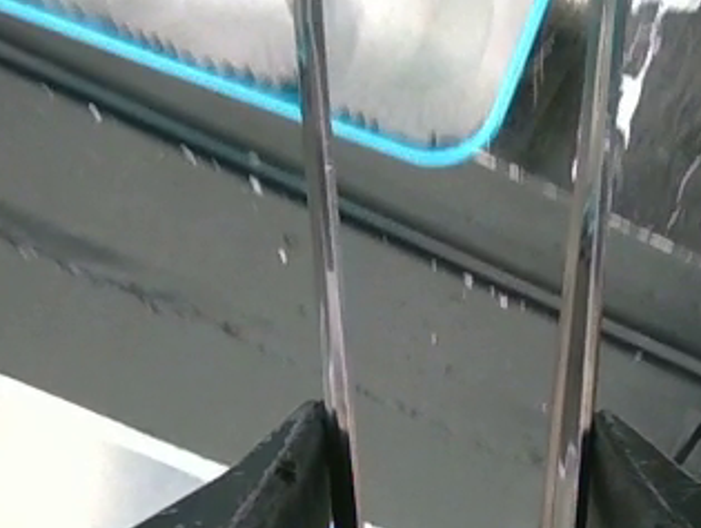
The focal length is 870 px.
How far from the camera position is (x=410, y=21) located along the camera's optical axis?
27.9 centimetres

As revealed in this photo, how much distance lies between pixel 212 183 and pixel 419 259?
0.264ft

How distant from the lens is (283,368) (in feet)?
1.143

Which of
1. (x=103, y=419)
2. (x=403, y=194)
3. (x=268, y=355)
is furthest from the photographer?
(x=103, y=419)

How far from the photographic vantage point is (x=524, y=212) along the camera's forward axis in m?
0.318

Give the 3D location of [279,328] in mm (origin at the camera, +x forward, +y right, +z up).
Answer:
(343, -27, -25)

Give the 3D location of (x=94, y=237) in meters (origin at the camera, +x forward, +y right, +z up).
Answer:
(0.344, -0.095, 0.009)

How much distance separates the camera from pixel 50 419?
0.375 metres

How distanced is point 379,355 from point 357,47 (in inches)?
4.66

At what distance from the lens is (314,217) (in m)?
0.325

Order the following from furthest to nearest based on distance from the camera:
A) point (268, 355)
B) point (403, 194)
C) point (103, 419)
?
1. point (103, 419)
2. point (268, 355)
3. point (403, 194)

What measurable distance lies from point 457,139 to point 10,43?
0.545ft

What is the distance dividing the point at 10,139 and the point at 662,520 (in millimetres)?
301

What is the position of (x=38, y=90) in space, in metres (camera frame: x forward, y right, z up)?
(0.331, -0.109, 0.061)

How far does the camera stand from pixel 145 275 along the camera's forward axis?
0.345m

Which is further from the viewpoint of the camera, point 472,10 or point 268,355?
point 268,355

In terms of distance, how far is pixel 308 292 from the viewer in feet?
1.106

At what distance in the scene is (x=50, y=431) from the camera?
0.377 metres

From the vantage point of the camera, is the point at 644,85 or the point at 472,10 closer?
the point at 472,10

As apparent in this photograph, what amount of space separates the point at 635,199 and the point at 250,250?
14.3 cm

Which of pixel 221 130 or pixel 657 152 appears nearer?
pixel 657 152

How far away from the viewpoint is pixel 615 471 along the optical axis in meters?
0.116

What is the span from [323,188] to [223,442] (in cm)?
11.9
